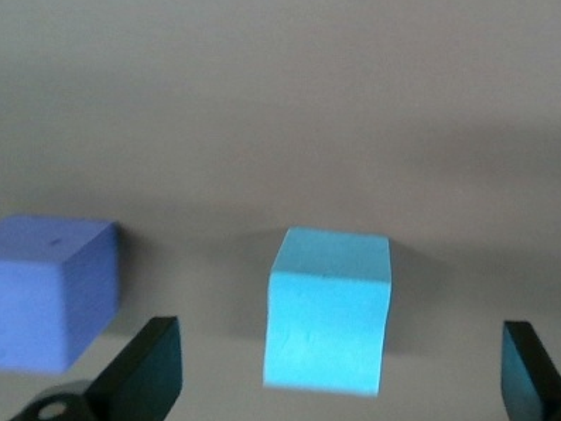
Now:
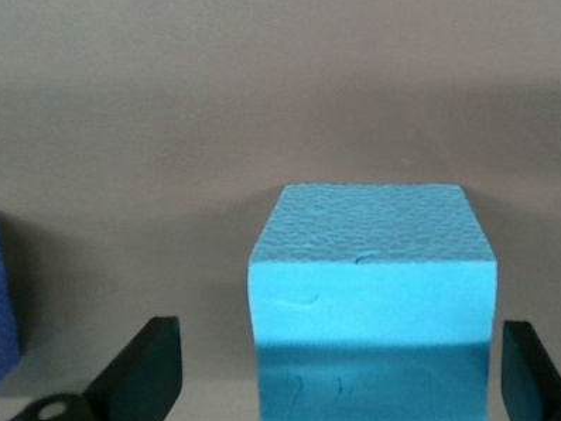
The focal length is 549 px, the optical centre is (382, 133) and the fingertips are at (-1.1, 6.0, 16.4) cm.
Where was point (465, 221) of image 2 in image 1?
[383, 259]
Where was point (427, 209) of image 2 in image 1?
[365, 250]
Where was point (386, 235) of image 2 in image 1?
[340, 263]
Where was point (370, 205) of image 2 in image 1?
[335, 245]
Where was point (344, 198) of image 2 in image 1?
[321, 239]
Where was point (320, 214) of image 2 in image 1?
[307, 247]
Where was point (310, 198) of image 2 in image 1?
[303, 237]
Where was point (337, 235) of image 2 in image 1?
[314, 261]
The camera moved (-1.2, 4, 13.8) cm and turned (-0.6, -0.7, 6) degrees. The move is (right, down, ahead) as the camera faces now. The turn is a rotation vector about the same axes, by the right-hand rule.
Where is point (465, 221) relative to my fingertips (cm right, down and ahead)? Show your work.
Match in image 1: (383, 259)
Lens distortion: small
Without the rotation = (383, 259) rotated by (0.6, 0.7, -6) degrees = (403, 252)
Disparity in x = 403 - 465 = -62 px
Pixels from centre = 403 - 382 = 21 px
Depth = (focal length · move right - pixels from centre · move ahead) / disparity = (549 · (-1.2) - 21 · 13.8) / (-62) = (-658.8 - 289.8) / (-62) = -948.6 / (-62) = 15.3 cm
Right of the camera = (x - centre x) · depth / focal length = (465 - 382) · 15.3 / 549 = 2.3 cm
Down from the camera = (y - centre y) · depth / focal length = (221 - 133) · 15.3 / 549 = 2.5 cm
From the fingertips = (right, down, depth) - fingertips = (2.3, 2.5, 15.3) - (-1.1, 6.0, 16.4) = (3.4, -3.5, -1.1) cm
Between the fingers? no
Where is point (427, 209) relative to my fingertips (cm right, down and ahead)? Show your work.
Match in image 1: (365, 250)
Lens distortion: small
Without the rotation = (365, 250) rotated by (0.6, 0.7, -6) degrees = (384, 245)
Disparity in x = 384 - 427 = -43 px
Pixels from centre = 384 - 382 = 2 px
Depth = (focal length · move right - pixels from centre · move ahead) / disparity = (549 · (-1.2) - 2 · 13.8) / (-43) = (-658.8 - 27.6) / (-43) = -686.4 / (-43) = 16.0 cm
Right of the camera = (x - centre x) · depth / focal length = (427 - 382) · 16.0 / 549 = 1.3 cm
Down from the camera = (y - centre y) · depth / focal length = (209 - 133) · 16.0 / 549 = 2.2 cm
From the fingertips = (right, down, depth) - fingertips = (1.3, 2.2, 16.0) - (-1.1, 6.0, 16.4) = (2.4, -3.8, -0.4) cm
Between the fingers? no
